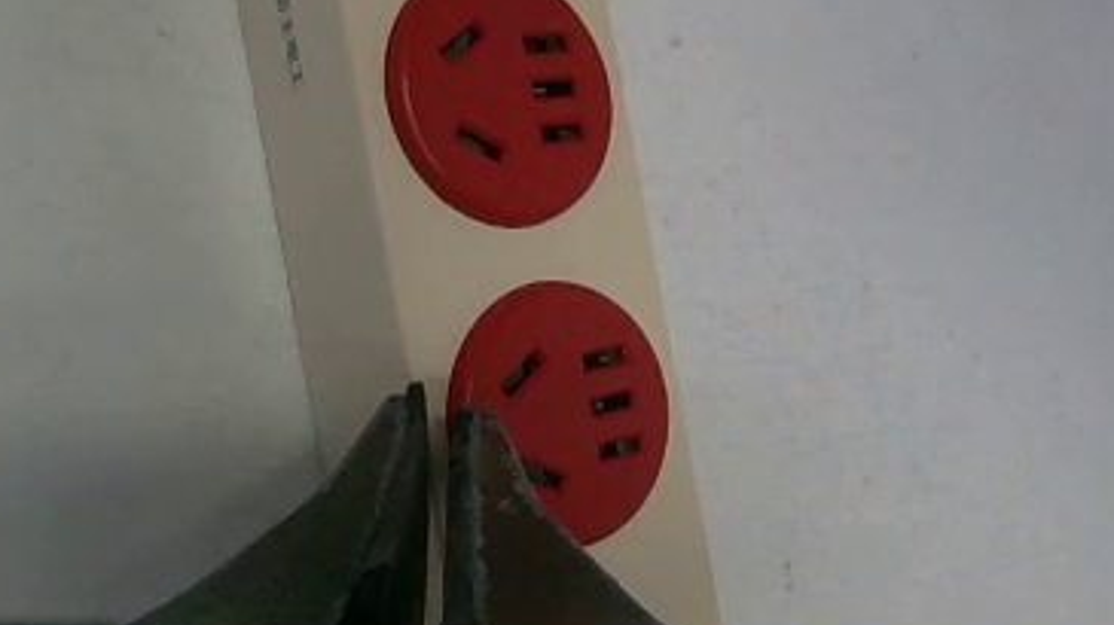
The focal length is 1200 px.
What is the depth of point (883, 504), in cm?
24.8
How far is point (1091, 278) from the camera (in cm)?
30.4
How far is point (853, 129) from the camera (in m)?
0.256
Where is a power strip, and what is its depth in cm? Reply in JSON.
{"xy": [453, 175], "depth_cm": 15.6}
